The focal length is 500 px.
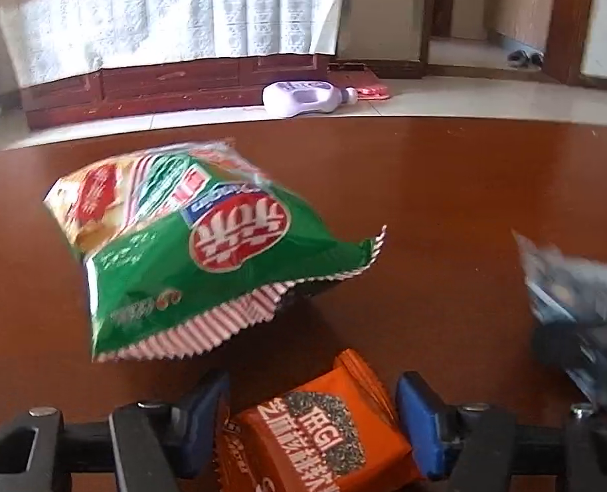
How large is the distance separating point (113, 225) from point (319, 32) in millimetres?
1693

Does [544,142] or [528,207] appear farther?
[544,142]

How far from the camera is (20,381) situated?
6.60 inches

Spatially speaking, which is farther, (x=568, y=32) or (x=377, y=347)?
(x=568, y=32)

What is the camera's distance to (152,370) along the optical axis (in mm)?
177

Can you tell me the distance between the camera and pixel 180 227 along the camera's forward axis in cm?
15.6

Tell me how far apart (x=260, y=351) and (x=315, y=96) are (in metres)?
1.626

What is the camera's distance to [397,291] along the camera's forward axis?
21.7 cm

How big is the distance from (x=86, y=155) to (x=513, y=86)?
7.902 ft

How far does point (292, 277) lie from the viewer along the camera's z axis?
0.166 m

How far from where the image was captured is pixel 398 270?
0.228 m

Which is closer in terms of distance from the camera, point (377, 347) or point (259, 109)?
point (377, 347)

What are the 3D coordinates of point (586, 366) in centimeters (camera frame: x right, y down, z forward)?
(9.4, 3.9, 14.1)

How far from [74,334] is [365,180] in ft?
0.632

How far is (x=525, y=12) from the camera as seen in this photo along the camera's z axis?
2.861 meters

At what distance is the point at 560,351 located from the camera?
15.7cm

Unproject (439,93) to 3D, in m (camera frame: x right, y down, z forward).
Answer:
(0.596, -0.674, 2.041)

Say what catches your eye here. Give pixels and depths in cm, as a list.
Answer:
- green chip bag [196,243]: 15.4 cm
- orange snack packet [316,448]: 11.9 cm
